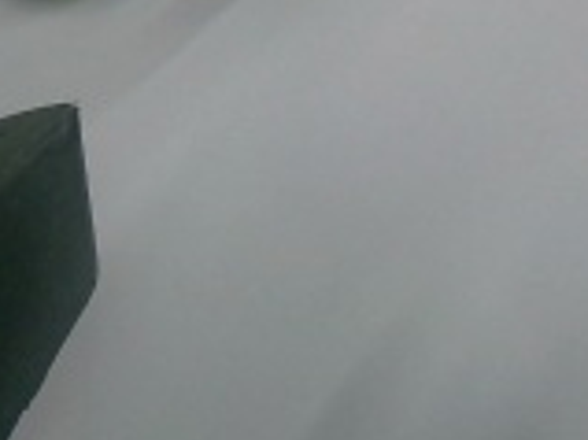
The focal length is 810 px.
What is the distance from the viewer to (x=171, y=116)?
0.18 m

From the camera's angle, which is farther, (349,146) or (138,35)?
(138,35)

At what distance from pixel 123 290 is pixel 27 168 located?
0.07 metres

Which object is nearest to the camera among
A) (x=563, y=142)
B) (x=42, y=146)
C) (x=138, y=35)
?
(x=42, y=146)

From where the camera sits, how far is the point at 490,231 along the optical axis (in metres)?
0.16

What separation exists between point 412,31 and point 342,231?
0.196ft

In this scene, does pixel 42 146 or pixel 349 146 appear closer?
pixel 42 146

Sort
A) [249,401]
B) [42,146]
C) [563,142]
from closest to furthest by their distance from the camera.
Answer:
[42,146], [249,401], [563,142]

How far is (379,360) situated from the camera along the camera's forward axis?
148 mm

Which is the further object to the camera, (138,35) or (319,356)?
(138,35)

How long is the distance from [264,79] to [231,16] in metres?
0.02

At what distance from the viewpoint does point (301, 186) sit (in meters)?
0.17

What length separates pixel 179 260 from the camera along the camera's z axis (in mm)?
162

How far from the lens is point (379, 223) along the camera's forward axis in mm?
163

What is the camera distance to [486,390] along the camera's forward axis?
0.14 metres

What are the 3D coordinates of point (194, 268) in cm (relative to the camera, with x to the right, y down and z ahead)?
(-1.9, 0.9, 16.1)

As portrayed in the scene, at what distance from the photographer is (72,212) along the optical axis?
96mm

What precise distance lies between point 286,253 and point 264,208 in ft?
0.04

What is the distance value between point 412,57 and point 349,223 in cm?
4.9

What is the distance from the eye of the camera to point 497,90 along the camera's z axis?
181 mm

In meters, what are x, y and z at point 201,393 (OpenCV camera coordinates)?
(-0.016, 0.031, 0.147)

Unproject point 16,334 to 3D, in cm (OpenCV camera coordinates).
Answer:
(-2.8, 1.1, 8.4)
